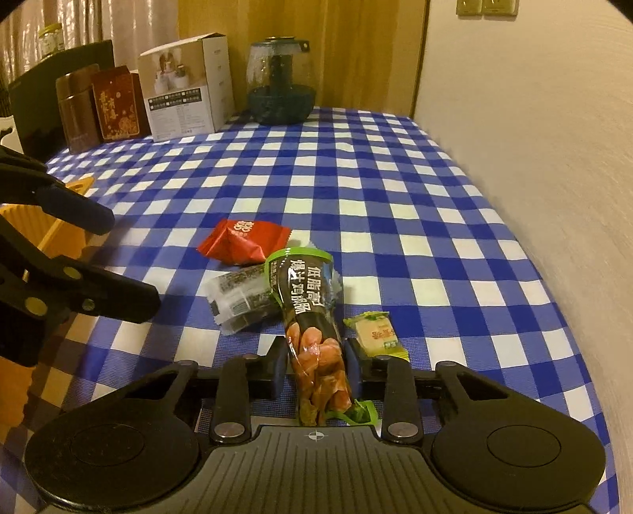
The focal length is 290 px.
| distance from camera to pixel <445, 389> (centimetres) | 7.3 |
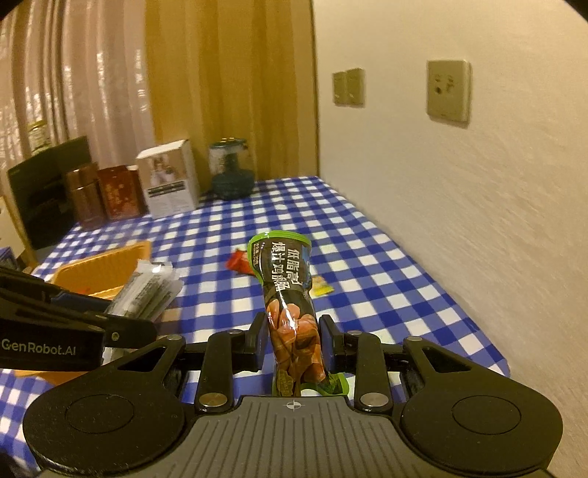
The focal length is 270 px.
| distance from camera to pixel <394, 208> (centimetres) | 49.7 |
